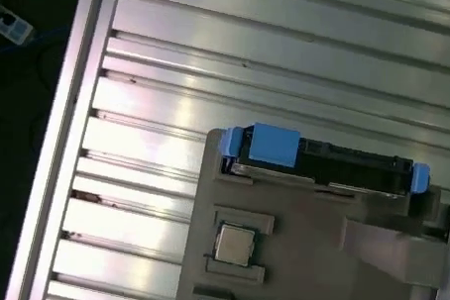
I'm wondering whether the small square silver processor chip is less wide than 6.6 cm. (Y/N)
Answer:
Y.
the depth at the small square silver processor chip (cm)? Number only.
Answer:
35.3
